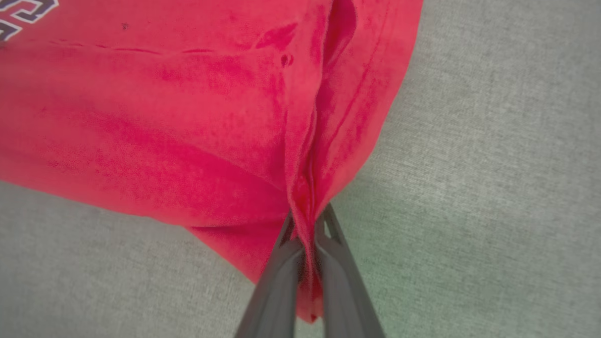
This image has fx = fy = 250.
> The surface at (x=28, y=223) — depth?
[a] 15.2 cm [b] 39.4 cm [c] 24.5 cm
a
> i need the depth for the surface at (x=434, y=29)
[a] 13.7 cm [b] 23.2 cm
a
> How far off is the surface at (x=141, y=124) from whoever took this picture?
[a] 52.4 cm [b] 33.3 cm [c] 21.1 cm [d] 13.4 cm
d
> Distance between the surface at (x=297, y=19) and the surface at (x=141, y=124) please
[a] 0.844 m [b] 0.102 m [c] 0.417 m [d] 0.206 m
b
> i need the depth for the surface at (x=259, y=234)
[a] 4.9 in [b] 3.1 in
a
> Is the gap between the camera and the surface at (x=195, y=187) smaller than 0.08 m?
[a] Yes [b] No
b
